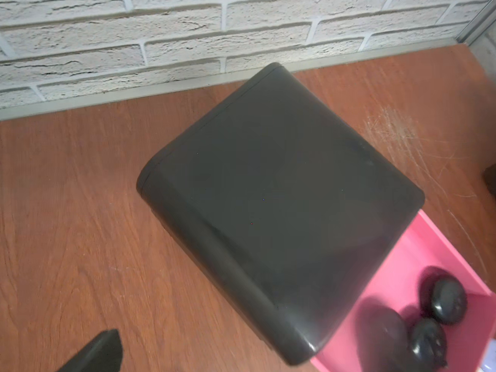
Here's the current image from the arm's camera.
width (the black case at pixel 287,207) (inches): 8
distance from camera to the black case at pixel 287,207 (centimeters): 22
